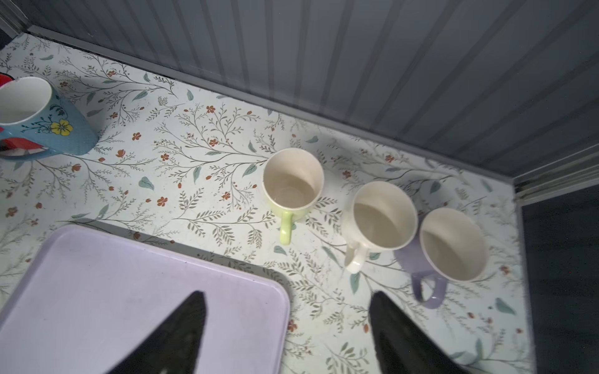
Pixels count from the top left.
Measured at the fingertips, my distance to the lilac mug at column 454, row 242 is 31.3 cm.
